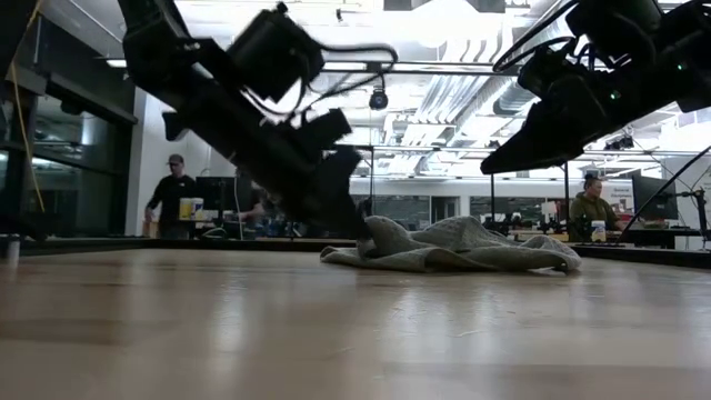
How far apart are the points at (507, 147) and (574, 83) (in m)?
0.091
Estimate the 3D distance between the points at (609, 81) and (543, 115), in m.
0.074
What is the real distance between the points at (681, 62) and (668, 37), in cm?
3.1
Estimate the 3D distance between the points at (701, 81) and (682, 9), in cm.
7.0
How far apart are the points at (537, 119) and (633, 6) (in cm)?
13.4
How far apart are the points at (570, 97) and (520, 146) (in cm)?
7.9
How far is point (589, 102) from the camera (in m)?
0.298
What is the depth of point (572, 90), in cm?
30.2
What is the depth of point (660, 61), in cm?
34.0
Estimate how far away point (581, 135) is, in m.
0.300
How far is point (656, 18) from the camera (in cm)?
34.1
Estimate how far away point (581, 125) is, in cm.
29.8
